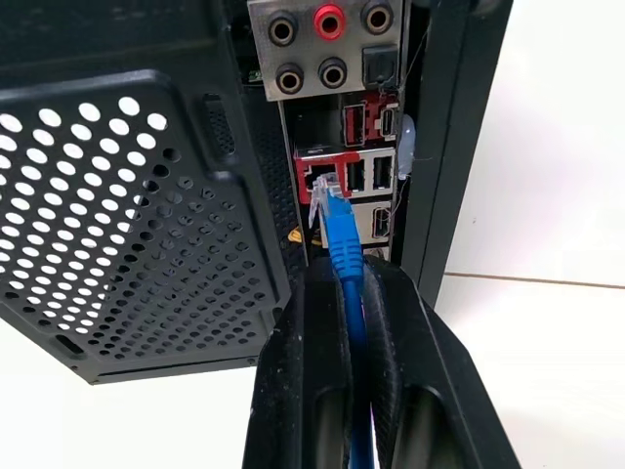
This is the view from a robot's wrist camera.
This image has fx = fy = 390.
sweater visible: no
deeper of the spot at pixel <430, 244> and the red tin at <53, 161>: not in the image
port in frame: yes
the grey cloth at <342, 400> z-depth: not in this picture
